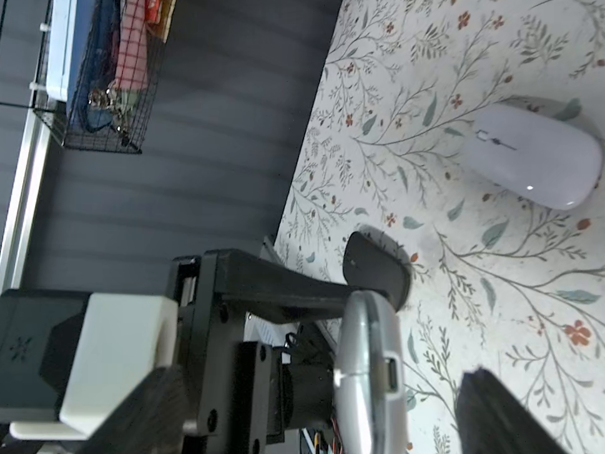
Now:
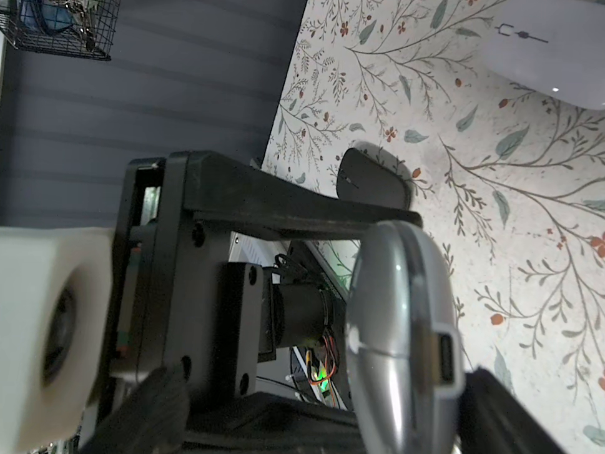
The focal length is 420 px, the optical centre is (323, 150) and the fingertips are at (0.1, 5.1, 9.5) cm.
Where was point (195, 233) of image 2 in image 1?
[222, 312]
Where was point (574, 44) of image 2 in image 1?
[538, 152]
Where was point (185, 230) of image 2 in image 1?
[215, 309]
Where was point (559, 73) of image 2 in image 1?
[530, 174]
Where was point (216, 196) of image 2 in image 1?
[238, 282]
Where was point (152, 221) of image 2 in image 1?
[190, 303]
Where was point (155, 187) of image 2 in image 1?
[192, 277]
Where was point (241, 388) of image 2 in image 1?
[254, 451]
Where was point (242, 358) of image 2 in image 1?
[254, 425]
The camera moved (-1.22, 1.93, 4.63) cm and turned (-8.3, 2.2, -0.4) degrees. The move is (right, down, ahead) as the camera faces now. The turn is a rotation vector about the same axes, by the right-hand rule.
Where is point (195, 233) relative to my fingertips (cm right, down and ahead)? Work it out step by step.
In image 1: (222, 312)
Lens distortion: small, but non-square pixels can throw off triangulation
Depth by eye ≈ 14.6 cm
Right of the camera ≈ -4.4 cm
Down from the camera ≈ 2.7 cm
From the fingertips = (right, down, depth) − fingertips = (-4.4, 2.7, 14.6) − (0.1, 5.1, 9.5) = (-4.5, -2.4, 5.1) cm
Would the fingertips close on that exact spot? no
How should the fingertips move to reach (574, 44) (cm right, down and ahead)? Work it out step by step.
In image 1: (538, 152)
Lens distortion: small
Without the rotation = (538, 152) rotated by (8.3, -2.2, 0.4) degrees = (520, 93)
Parallax in x = 520 − 574 = -54 px
Pixels from centre = 520 − 323 = 197 px
Depth = (focal length × move right − pixels from centre × move ahead) ÷ parallax = (420 × (-1.22) − 197 × 4.63) ÷ (-54) = (-512.4 − 912.11) ÷ (-54) = -1424.51 ÷ (-54) = 26.4 cm
Right of the camera ≈ 15.8 cm
Down from the camera ≈ -6.2 cm
From the fingertips = (right, down, depth) − fingertips = (15.8, -6.2, 26.4) − (0.1, 5.1, 9.5) = (15.7, -11.3, 16.9) cm
Would the fingertips close on that exact spot? no
